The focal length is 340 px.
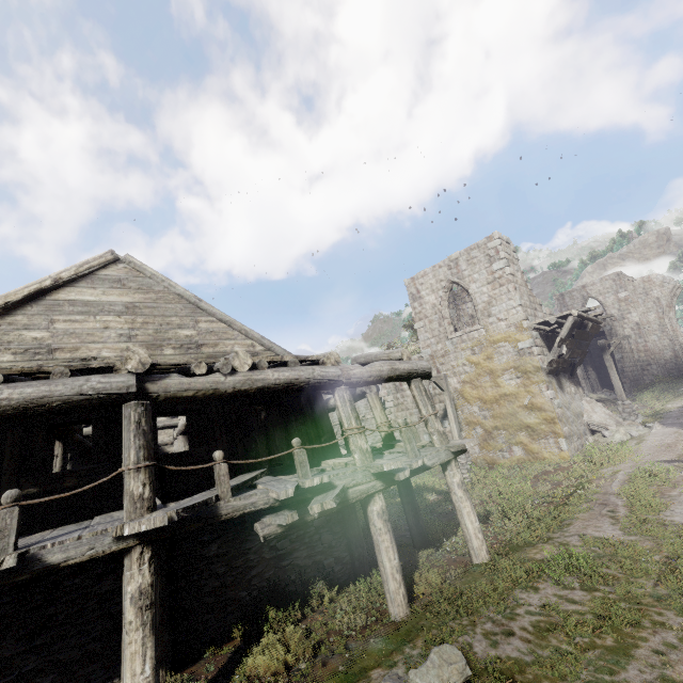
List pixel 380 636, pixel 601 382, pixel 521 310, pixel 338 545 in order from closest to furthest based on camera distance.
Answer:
pixel 380 636 < pixel 338 545 < pixel 521 310 < pixel 601 382

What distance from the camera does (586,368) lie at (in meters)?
33.0

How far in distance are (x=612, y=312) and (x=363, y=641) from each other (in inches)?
1509

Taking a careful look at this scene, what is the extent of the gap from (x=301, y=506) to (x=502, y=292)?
1504 centimetres

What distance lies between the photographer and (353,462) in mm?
7684

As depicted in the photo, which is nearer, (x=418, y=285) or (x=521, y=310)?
(x=521, y=310)

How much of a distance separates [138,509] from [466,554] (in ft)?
26.0

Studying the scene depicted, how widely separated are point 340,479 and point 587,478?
1035 cm

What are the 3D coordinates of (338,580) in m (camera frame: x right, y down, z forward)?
(-0.06, 5.77, 8.27)

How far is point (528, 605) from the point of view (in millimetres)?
5680

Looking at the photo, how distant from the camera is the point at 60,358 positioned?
748cm

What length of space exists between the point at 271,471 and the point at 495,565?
17.8 feet

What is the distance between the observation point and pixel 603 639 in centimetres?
470

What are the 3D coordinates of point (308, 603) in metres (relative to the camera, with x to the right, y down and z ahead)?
(-0.71, 5.71, 7.45)

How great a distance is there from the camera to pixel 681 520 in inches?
298

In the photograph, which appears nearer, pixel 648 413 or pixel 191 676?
pixel 191 676

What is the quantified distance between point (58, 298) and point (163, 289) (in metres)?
2.19

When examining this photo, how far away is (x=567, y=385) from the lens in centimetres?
1769

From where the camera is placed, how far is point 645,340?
31.2 m

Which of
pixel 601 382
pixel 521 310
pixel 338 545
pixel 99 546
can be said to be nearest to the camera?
pixel 99 546

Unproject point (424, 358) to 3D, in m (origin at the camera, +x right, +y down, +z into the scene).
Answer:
(4.93, 0.99, 20.36)

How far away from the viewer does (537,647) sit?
480cm

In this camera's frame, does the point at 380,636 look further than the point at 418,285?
No
